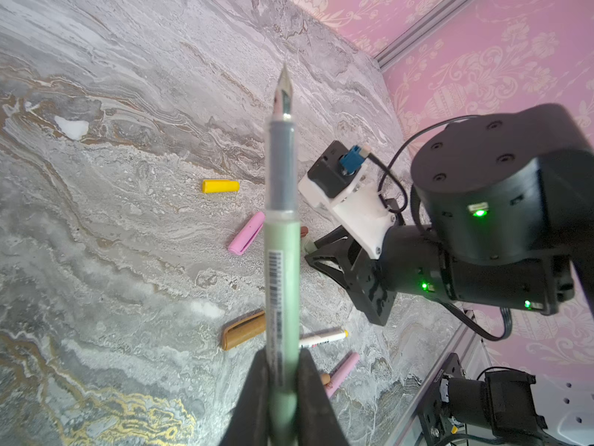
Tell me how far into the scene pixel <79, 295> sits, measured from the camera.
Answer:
Approximately 17.0 centimetres.
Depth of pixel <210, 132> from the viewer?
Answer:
I'd estimate 28.0 centimetres.
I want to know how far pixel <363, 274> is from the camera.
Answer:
Around 21.5 centimetres.
